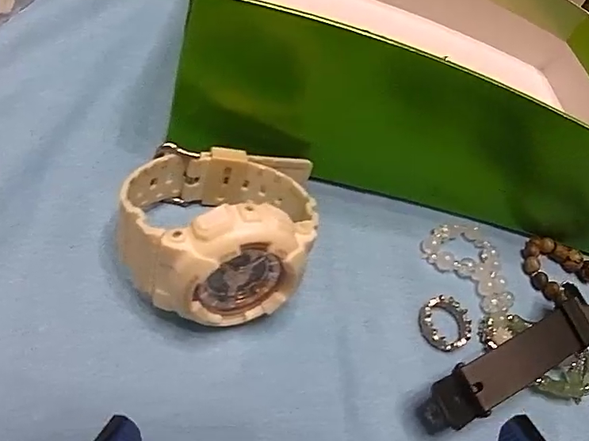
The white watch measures 59 mm across.
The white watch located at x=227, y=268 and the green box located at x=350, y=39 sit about 83 mm from each other.
